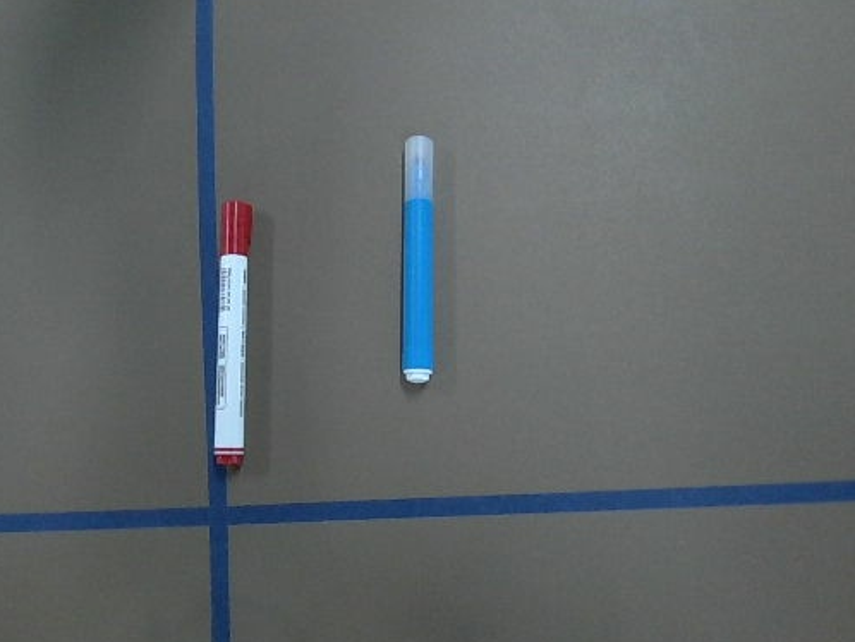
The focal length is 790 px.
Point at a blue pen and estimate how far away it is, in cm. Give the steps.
Pixel: (418, 352)
Edges: (418, 136), (418, 383)
Size in the image = 383 - 136 = 247 px
Actual size ≈ 13.4 cm
Depth = focal length × actual size / size in the image = 790 × 13.4 / 247 = 42.9 cm
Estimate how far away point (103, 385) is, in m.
0.442
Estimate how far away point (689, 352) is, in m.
0.404
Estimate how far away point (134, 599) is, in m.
0.422
